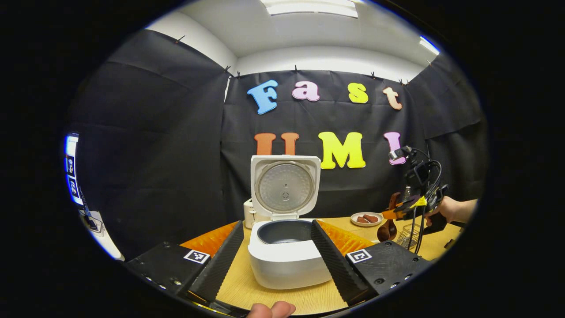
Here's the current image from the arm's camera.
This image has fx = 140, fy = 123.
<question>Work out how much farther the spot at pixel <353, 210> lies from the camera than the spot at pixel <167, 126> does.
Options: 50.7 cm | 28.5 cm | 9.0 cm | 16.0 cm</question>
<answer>28.5 cm</answer>
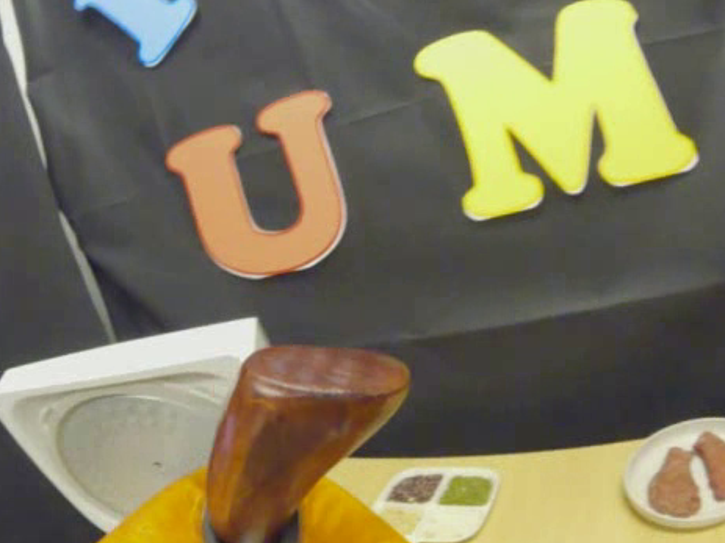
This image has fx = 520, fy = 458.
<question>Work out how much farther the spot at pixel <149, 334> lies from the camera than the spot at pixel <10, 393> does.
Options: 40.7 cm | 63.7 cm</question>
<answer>63.7 cm</answer>
